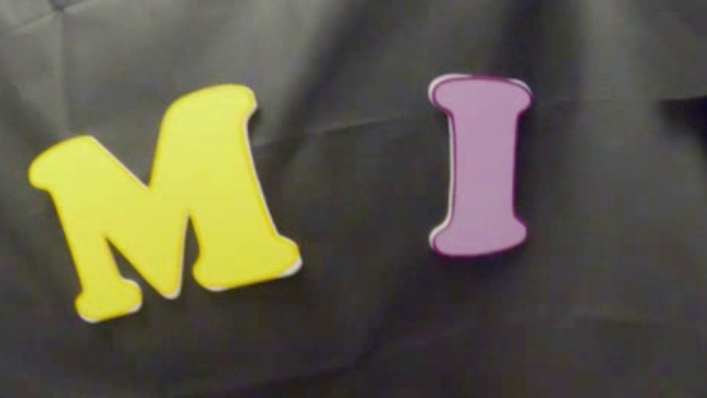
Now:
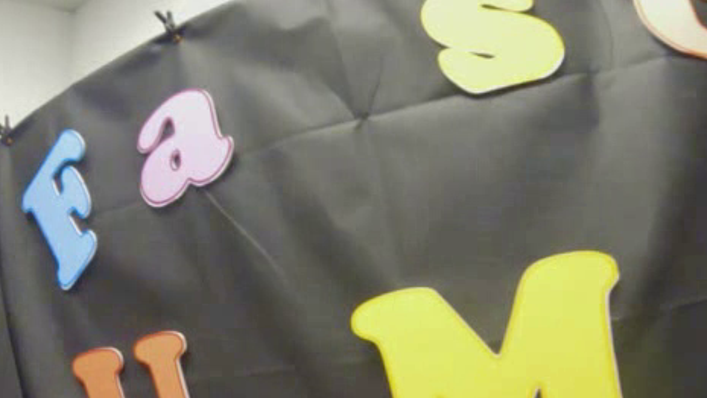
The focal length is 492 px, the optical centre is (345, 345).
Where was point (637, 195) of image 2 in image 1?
[292, 36]
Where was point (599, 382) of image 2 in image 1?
[246, 204]
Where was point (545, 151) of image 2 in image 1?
[200, 8]
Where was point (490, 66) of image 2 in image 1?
out of view
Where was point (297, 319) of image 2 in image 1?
out of view
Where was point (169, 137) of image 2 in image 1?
out of view
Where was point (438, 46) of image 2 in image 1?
out of view
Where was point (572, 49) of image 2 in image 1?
out of view
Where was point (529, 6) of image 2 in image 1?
out of view
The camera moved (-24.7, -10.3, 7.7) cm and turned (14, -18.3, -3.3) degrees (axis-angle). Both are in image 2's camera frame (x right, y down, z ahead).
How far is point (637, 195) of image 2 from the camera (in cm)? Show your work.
Match in image 1: (292, 36)
Lens distortion: too large to triangulate
Depth by eye ~ 51.2 cm
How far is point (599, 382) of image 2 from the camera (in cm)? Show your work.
Match in image 1: (246, 204)
Lens distortion: too large to triangulate
Depth by eye ~ 57.5 cm
